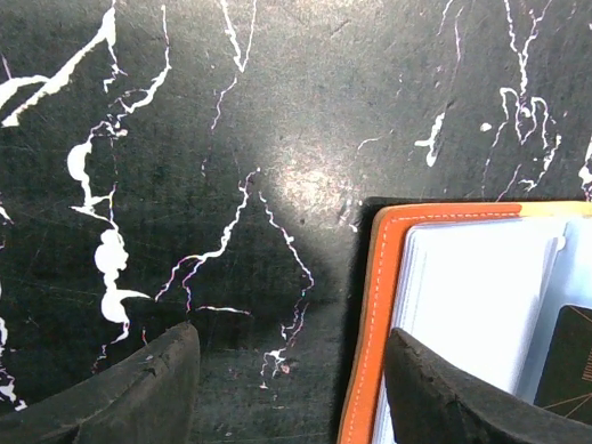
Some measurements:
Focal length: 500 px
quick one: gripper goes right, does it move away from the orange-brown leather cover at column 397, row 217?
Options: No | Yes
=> No
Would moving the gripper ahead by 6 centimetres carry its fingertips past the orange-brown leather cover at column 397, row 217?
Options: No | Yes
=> Yes
